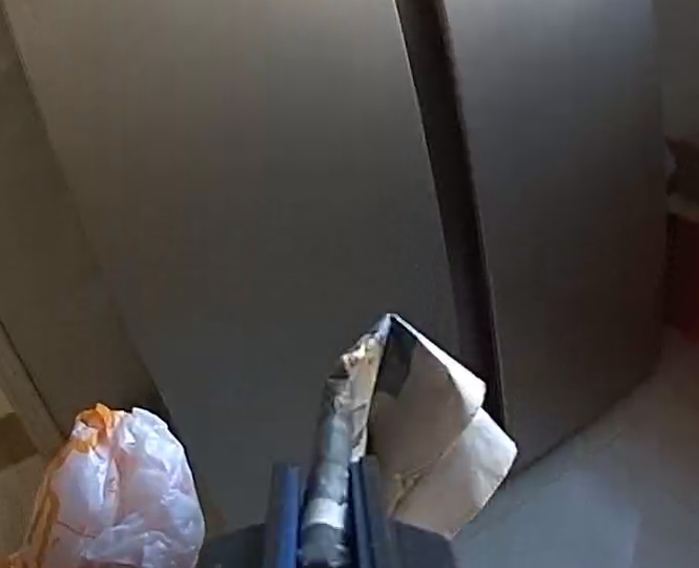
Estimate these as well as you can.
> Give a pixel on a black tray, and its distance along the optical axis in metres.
not in view
> Give a pixel on any bag, and its distance along the optical axis in metres.
(122, 500), 0.172 m
